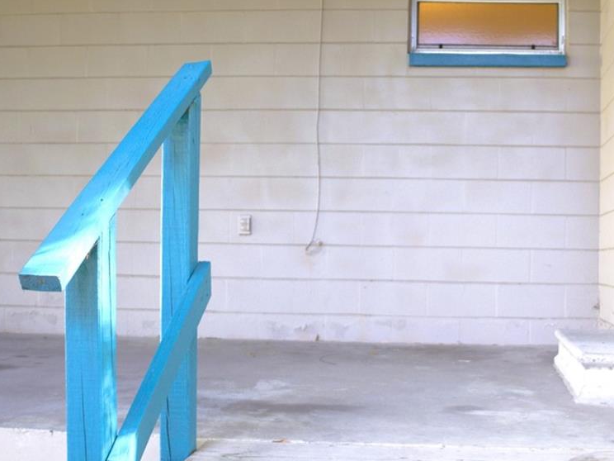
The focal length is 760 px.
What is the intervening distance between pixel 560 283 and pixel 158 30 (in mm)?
2740

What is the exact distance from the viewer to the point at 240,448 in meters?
2.05

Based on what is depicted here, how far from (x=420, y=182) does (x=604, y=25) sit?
1.32 m

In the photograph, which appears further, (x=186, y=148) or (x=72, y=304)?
(x=186, y=148)

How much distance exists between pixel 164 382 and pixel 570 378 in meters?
1.66

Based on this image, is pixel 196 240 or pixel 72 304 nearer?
pixel 72 304

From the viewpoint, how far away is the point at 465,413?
237cm

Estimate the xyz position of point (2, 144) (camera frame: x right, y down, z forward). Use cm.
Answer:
(-176, -50, 495)

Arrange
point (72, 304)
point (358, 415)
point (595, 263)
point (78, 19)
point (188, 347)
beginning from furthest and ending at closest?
point (78, 19), point (595, 263), point (358, 415), point (188, 347), point (72, 304)

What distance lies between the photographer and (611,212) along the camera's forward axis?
3.66 m

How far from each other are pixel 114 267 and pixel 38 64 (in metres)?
3.67

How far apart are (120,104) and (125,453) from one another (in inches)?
136

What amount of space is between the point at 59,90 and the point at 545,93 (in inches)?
112

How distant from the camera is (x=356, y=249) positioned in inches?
170

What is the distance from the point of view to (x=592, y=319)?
399 centimetres

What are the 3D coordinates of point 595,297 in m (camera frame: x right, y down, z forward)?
(1.59, 0.37, 4.00)

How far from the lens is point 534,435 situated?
205 centimetres

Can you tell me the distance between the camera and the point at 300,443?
206 cm

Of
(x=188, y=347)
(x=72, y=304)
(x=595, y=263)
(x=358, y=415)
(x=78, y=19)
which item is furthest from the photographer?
(x=78, y=19)

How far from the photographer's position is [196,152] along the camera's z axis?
2.05 m

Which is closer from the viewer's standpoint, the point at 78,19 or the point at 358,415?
the point at 358,415

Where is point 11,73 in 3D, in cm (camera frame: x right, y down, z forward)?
(-170, -92, 495)

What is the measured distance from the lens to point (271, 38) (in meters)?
4.51
